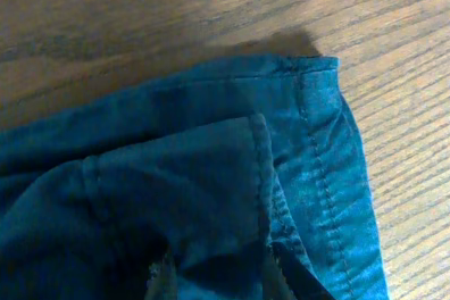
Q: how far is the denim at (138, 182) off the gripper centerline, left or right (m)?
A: left 0.020 m
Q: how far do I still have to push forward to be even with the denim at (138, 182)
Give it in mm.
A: 8 mm
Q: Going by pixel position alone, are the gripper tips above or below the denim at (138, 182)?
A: below
